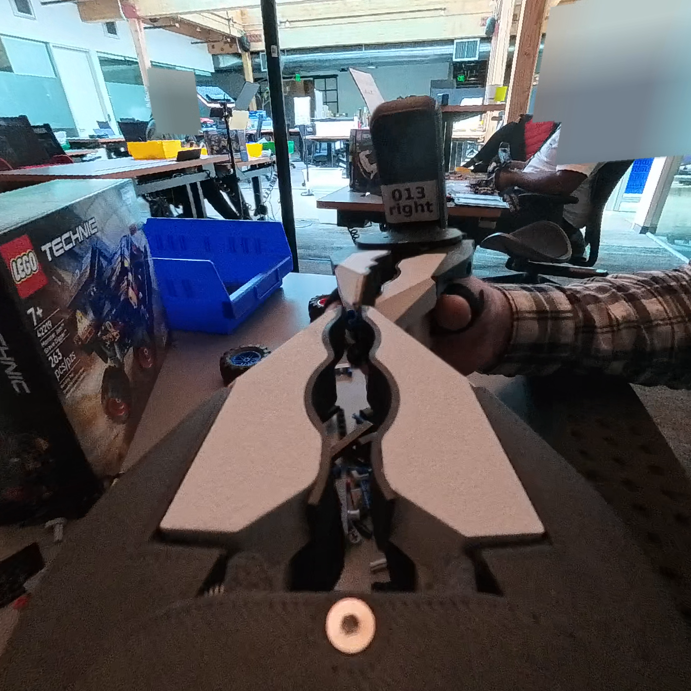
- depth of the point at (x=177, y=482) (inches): 3
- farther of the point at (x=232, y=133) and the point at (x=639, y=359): point at (x=232, y=133)
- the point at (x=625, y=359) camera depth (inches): 13
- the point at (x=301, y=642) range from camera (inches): 2
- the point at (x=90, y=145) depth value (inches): 174
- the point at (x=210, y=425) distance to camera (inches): 3
